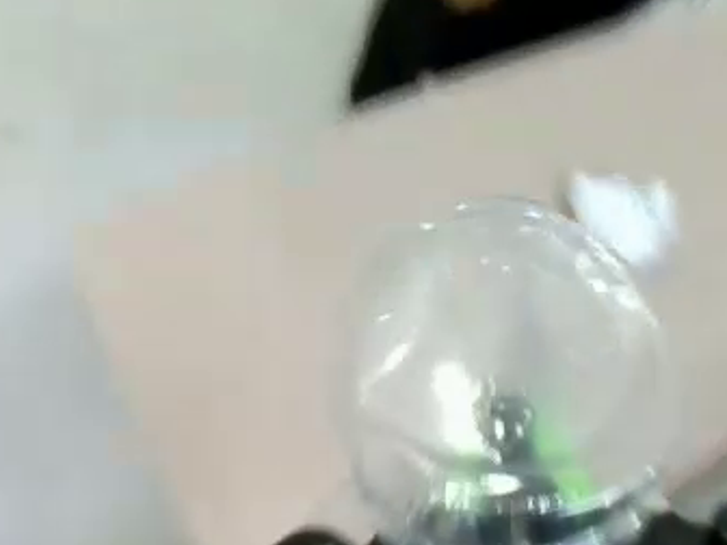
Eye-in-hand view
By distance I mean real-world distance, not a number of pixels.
Question: Let me check the distance from point <557, 489> to point <617, 171>.
Answer: My estimate is 1.2 feet.

Question: Between point <139, 70> and point <617, 171>, which is at greater depth?
Answer: Point <139, 70> lies farther out.

Question: does the camera sit more than 2.1 feet from point <83, 117>
Answer yes or no.
Answer: Yes

Question: I'm checking: point <14, 31> further than 2 feet from the camera? Answer yes or no.
Answer: Yes

Question: Camera distance of point <104, 91>?
Answer: Estimated at 4.1 feet.

Question: Looking at this photo, what's the depth of point <557, 489>?
Answer: Point <557, 489> sits about 0.3 feet away.

